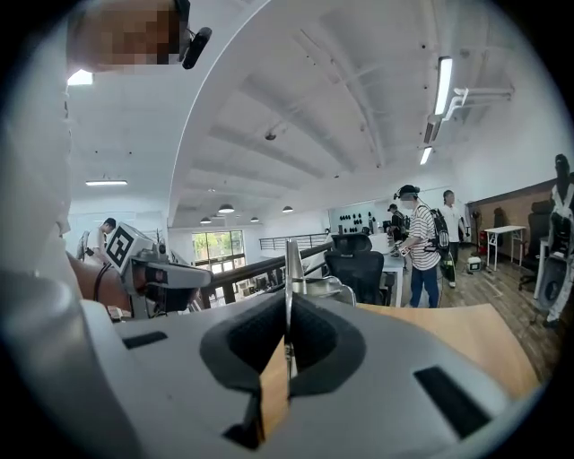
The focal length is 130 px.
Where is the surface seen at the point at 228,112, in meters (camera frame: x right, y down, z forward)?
(-1.162, -2.274, 2.098)

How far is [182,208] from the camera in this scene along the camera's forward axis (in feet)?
17.832

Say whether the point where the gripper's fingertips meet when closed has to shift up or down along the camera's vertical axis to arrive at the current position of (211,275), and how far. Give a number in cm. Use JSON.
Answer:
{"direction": "down", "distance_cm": 2.8}

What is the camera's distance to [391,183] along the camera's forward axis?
4.400m

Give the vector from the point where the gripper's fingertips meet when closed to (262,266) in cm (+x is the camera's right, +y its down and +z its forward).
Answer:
(-16.8, 24.1, 84.1)

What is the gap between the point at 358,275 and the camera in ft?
3.266

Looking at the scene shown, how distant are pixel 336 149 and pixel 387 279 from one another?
398.8 centimetres

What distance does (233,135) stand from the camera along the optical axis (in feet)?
9.299

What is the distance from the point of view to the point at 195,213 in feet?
18.961

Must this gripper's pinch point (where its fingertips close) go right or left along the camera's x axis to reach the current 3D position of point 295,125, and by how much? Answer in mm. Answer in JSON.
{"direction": "right", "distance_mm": 203}

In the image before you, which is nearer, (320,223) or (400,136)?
(400,136)

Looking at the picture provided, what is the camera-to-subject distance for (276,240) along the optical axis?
667.5 cm

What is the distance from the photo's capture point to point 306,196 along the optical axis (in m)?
6.294

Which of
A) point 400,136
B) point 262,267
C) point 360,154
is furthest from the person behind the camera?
point 360,154

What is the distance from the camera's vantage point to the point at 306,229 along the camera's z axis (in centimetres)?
628.9

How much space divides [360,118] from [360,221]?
4489mm

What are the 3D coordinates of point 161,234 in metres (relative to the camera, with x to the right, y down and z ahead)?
(-3.900, 0.259, 3.338)

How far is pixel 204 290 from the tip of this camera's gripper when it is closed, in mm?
750

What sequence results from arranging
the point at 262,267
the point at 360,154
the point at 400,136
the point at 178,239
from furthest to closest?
the point at 178,239 → the point at 360,154 → the point at 400,136 → the point at 262,267

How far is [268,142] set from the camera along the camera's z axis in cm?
335.0

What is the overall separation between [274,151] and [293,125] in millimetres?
1294

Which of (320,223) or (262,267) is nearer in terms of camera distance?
(262,267)

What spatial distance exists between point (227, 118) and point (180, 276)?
3.309m

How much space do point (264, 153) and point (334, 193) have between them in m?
3.602

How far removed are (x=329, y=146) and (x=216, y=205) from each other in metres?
5.565

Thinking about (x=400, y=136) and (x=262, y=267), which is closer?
(x=262, y=267)

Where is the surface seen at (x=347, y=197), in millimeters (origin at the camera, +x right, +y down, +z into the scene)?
(2676, -1253, 5558)
